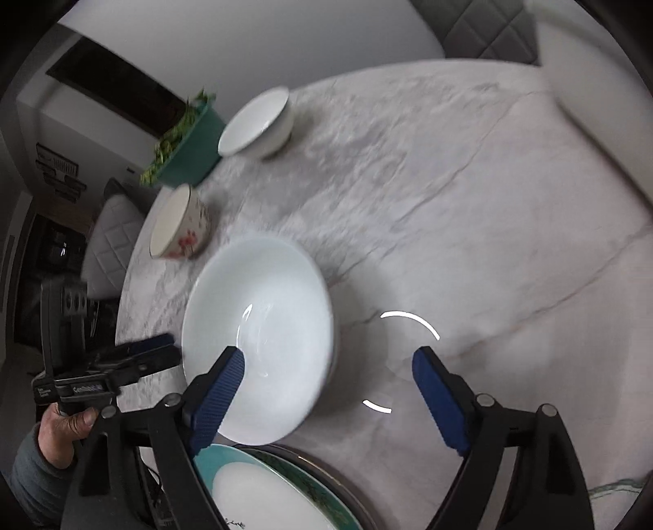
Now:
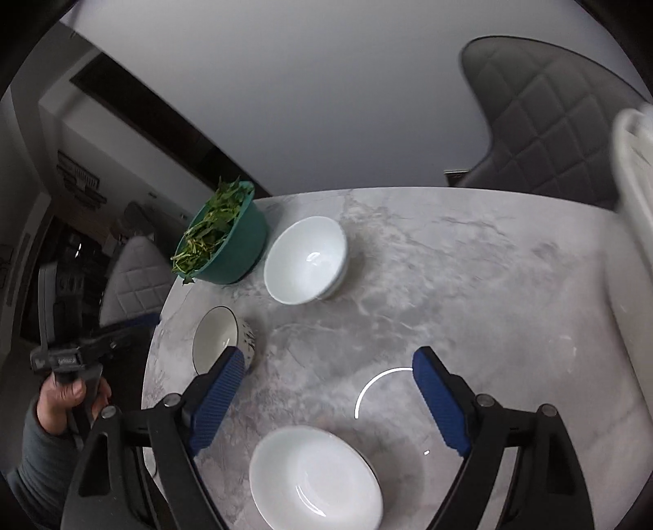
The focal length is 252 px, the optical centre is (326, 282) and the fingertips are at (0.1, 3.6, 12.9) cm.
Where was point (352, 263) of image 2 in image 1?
[302, 129]
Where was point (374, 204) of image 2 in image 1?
[324, 88]
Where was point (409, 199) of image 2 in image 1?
[355, 78]
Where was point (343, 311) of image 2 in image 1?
[292, 159]
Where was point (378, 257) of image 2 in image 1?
[325, 116]
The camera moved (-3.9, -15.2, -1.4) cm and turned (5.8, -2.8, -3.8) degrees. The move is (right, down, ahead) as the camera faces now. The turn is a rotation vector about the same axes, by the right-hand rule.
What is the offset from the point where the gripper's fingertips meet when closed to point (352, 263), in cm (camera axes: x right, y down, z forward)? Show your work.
Match in image 1: (302, 129)
Lens distortion: too large to triangulate
Estimated depth ≈ 32.1 cm
Right of the camera = (x - centre x) · depth / focal length = (352 - 326) · 32.1 / 252 = 3.3 cm
Down from the camera = (y - centre y) · depth / focal length = (263 - 282) · 32.1 / 252 = -2.4 cm
Offset = (right, down, depth) - fingertips = (3.3, -2.4, 32.1) - (0.1, 3.6, 12.9) = (3.2, -6.0, 19.2) cm
If I closed now, would that point be between the fingertips? no
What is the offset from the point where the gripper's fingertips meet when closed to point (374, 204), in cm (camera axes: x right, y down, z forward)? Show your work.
Match in image 1: (324, 88)
Lens distortion: too large to triangulate
Estimated depth ≈ 34.1 cm
Right of the camera ≈ 6.9 cm
Down from the camera ≈ -11.0 cm
Offset = (right, down, depth) - fingertips = (6.9, -11.0, 34.1) - (0.1, 3.6, 12.9) = (6.8, -14.6, 21.2) cm
If I closed now, would that point be between the fingertips? no
